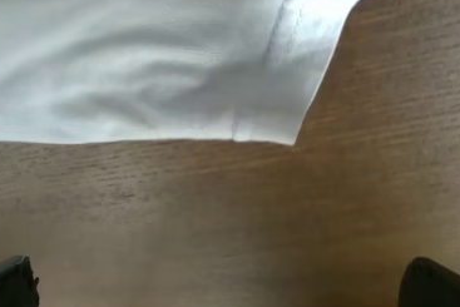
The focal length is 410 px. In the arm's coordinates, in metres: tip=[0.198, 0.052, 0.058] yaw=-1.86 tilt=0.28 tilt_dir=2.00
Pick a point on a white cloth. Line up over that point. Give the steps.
White cloth: pixel (53, 23)
Going straight down, the gripper lands at: (258, 114)
Error right in the picture ~ -0.077 m
Error up in the picture ~ 0.030 m
Picture right, in the arm's axes = (cos(yaw), sin(yaw)) = (cos(-1.86), sin(-1.86)) = (-0.285, -0.958)
Picture up, in the arm's axes = (-sin(yaw), cos(yaw)) = (0.958, -0.285)
Move = error right * picture right + error up * picture up = -0.077 * (-0.285, -0.958) + 0.030 * (0.958, -0.285) = (0.051, 0.065) m
Target = tip + move = (0.198, 0.052) + (0.051, 0.065) = (0.249, 0.117) m
Length of the move = sqrt(0.051**2 + 0.065**2) = 0.083 m
Lined up before the move (within 0.02 m)? 0.083 >= 0.02, so no
